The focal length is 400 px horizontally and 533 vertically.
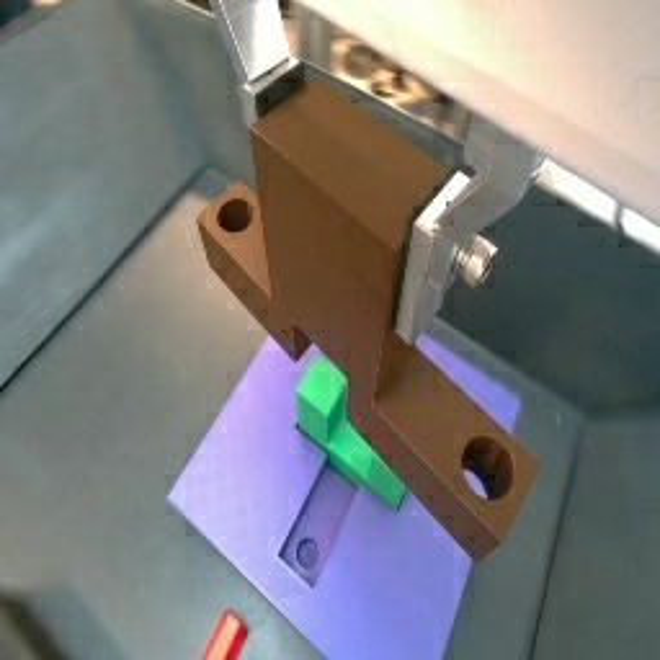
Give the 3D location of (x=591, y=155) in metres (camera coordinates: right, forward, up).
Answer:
(0.042, 0.062, 0.020)

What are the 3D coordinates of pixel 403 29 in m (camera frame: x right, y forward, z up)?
(0.015, 0.074, 0.042)

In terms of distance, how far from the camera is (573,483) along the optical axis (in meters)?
0.389

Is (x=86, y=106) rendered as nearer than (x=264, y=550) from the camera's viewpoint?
No

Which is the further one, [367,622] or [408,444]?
[367,622]

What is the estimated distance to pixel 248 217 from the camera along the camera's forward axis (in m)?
0.225

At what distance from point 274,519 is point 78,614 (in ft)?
0.608

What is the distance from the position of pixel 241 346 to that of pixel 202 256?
0.114 metres

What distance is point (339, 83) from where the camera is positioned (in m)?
0.417

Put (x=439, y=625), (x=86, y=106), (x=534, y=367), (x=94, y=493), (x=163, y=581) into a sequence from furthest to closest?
(x=86, y=106), (x=534, y=367), (x=94, y=493), (x=163, y=581), (x=439, y=625)

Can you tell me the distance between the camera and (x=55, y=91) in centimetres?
46.4

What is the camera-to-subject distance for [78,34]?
479 mm

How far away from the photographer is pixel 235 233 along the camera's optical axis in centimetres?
20.9

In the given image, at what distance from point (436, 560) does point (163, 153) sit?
0.492 metres

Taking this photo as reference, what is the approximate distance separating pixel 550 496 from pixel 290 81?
1.288ft

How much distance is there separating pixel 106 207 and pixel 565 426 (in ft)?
1.852

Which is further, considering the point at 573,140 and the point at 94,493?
the point at 94,493

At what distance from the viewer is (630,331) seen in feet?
1.163

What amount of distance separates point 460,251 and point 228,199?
0.147 metres

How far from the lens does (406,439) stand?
0.531 feet

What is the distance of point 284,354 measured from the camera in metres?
0.390

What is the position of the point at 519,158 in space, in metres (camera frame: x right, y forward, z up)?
(0.043, 0.087, 0.028)

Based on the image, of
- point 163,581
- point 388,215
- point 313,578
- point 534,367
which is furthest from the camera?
point 534,367
